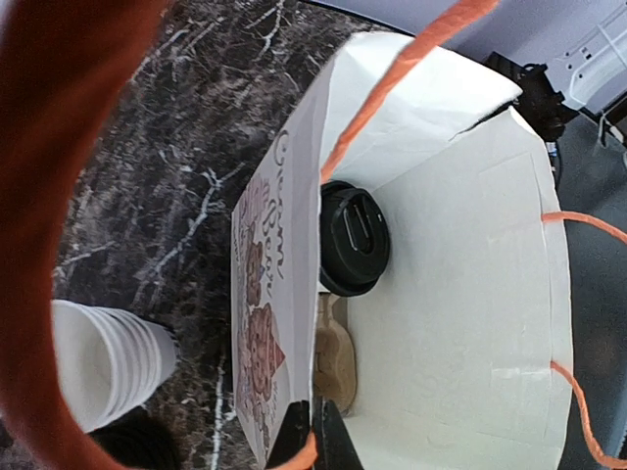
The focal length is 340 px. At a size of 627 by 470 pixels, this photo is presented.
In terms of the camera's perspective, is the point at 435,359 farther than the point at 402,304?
No

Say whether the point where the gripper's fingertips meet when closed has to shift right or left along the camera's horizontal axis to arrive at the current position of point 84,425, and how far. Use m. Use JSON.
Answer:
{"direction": "left", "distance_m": 0.140}

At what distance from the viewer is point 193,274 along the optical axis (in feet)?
1.23

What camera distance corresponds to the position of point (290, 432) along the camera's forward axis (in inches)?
2.84

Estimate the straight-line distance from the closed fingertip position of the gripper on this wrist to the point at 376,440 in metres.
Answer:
0.20

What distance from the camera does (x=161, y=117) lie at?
16.90 inches

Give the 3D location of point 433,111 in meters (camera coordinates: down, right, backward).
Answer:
(-0.072, 0.074, -0.174)

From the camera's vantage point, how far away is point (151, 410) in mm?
329

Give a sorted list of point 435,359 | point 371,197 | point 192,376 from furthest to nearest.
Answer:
point 192,376
point 371,197
point 435,359

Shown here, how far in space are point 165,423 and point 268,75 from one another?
1.597ft

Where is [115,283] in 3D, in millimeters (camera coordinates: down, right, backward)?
(58, -233, -366)

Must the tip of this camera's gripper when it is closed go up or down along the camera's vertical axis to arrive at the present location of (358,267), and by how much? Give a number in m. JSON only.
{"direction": "up", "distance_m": 0.032}

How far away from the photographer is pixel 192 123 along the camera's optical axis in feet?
1.41

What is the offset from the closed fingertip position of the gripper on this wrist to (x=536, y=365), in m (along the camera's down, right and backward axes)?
(0.018, 0.127, -0.056)

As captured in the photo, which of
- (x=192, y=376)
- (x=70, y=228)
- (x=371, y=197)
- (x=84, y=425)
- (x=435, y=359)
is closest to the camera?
(x=84, y=425)

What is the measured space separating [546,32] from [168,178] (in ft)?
2.23

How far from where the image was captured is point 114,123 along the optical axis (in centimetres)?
42.3

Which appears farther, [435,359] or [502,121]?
[435,359]

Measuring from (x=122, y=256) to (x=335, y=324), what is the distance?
0.881 ft

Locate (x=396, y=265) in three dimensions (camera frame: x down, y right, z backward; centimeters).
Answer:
(2.3, 7.3, -26.3)

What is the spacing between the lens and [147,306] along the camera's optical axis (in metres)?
0.36

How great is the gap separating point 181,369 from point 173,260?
12.8cm

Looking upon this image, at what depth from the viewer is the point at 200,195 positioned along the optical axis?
1.319 ft

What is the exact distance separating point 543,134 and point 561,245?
0.30 m

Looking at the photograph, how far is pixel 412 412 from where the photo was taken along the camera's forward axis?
0.23m

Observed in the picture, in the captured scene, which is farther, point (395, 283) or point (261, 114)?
point (261, 114)

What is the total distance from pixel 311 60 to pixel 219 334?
41.3 cm
